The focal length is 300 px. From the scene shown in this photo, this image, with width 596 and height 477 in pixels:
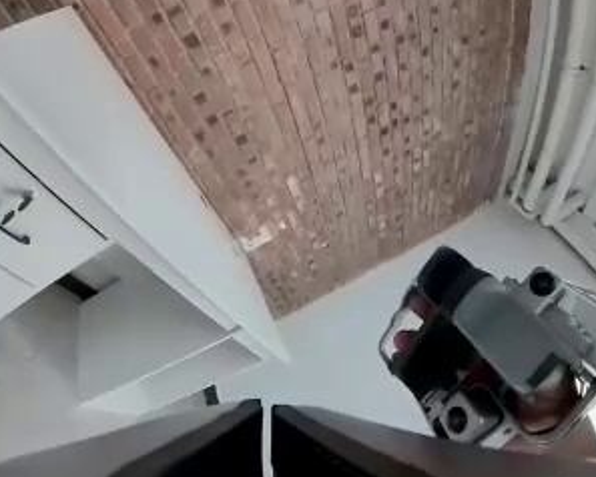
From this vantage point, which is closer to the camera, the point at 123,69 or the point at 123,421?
the point at 123,69

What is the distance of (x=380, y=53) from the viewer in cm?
107.9

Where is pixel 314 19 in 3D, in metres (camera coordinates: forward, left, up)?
(0.911, -0.067, 0.742)

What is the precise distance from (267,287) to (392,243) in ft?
2.840

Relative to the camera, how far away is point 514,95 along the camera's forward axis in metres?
1.501

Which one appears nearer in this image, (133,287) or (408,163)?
(133,287)

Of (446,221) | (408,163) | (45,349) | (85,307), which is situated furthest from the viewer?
(446,221)

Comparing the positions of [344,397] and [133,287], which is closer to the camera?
[133,287]

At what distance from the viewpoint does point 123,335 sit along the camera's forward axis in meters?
1.002

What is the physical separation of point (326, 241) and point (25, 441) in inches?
62.96

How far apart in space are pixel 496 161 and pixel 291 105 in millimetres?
1537

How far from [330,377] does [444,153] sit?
1.490 metres

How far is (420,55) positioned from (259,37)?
68.8cm

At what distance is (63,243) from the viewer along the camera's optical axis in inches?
17.19

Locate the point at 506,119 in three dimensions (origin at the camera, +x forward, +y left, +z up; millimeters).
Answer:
(1602, -1255, 724)

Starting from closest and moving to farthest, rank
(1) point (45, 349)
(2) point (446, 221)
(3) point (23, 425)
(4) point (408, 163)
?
(3) point (23, 425) < (1) point (45, 349) < (4) point (408, 163) < (2) point (446, 221)

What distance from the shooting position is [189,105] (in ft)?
3.101

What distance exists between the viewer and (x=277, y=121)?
1121 mm

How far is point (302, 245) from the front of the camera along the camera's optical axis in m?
1.655

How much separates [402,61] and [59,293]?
1765 millimetres

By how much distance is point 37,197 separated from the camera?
0.361 meters

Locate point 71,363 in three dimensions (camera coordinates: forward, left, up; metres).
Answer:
(0.946, 0.894, -0.492)

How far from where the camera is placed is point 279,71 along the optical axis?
3.259 ft
